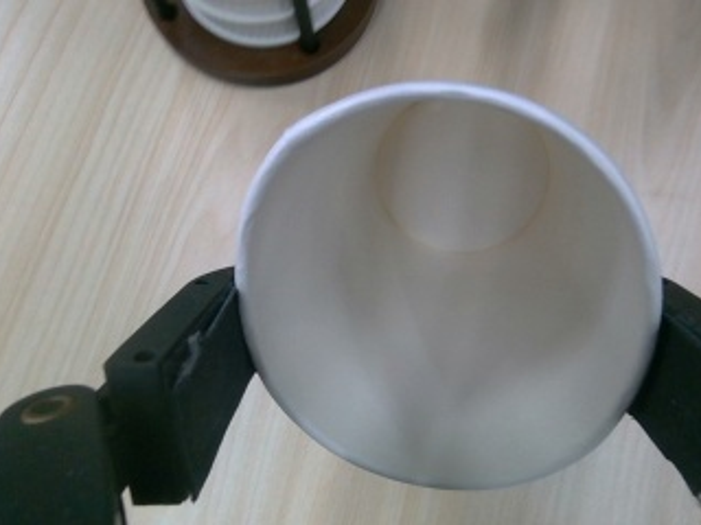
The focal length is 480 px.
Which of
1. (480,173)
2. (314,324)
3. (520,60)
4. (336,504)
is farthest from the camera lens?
(520,60)

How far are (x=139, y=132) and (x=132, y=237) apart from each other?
0.155 feet

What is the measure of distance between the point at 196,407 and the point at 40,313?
0.169 m

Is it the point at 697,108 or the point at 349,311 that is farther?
the point at 697,108

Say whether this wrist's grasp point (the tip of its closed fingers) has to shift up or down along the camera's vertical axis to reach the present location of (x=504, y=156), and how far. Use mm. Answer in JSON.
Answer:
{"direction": "up", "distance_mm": 39}

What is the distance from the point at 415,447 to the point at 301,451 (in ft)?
0.377

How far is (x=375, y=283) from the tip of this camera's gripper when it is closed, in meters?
0.019

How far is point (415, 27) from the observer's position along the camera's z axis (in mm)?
220

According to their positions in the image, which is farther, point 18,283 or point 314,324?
point 18,283

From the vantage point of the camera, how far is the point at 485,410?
9.7cm

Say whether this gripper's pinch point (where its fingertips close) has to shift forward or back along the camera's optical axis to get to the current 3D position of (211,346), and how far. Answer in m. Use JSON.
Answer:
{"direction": "back", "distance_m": 0.035}

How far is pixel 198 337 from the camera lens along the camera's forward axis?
0.075 meters

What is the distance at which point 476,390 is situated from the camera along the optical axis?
0.101 meters

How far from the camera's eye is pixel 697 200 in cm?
20.3

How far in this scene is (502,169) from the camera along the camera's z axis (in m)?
0.142

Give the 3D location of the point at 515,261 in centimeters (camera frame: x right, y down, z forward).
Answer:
(4.8, 0.0, 13.5)

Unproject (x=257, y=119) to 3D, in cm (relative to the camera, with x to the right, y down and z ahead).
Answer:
(-4.1, -6.4, 21.5)

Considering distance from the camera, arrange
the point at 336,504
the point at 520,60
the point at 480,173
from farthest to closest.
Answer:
the point at 520,60 > the point at 336,504 > the point at 480,173

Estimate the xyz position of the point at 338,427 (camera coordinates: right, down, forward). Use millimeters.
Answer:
(-2, 32, 93)

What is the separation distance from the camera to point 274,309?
3.72 inches

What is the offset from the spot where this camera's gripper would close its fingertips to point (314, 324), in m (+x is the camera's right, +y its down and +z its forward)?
(-0.024, 0.006, -0.010)

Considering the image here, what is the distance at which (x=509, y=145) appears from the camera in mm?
138

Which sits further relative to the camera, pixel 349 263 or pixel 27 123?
pixel 27 123

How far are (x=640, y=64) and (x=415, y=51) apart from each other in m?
0.107

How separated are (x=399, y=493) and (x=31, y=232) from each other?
0.623 feet

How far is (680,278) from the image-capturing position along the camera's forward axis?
0.652ft
